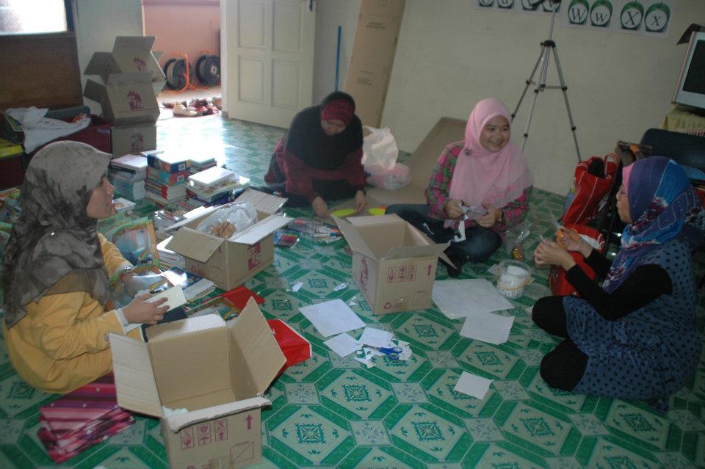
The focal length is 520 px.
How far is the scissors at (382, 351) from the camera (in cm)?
231.2
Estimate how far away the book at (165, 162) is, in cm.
340.6
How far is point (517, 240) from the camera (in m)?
3.273
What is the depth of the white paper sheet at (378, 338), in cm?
239.8
